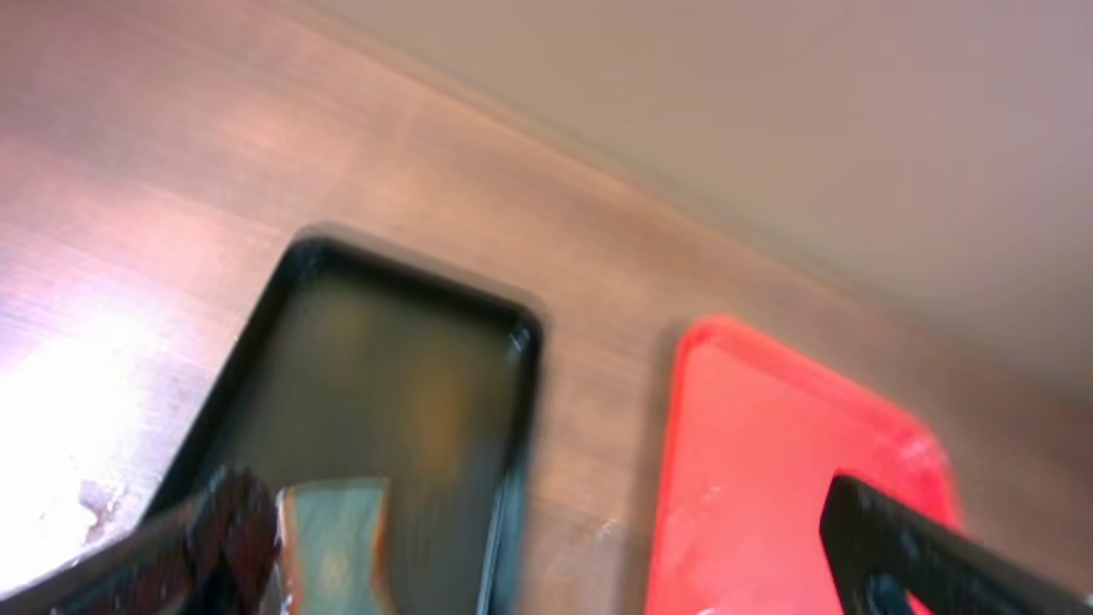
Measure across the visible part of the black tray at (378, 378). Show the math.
Actual size ≈ 19.3 cm
Edges: (222, 370), (525, 483)
Size in pixels = √((525 − 222)² + (483 − 370)²) = 323 px
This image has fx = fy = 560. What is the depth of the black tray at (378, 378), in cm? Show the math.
Depth = focal length × actual size ÷ size in pixels = 560 × 19.3 ÷ 323 = 33.5 cm
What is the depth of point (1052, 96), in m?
0.47
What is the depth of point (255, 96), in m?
0.46
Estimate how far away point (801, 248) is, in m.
0.65
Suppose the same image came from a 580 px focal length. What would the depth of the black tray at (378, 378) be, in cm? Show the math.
Depth = focal length × actual size ÷ size in pixels = 580 × 19.3 ÷ 323 = 34.7 cm
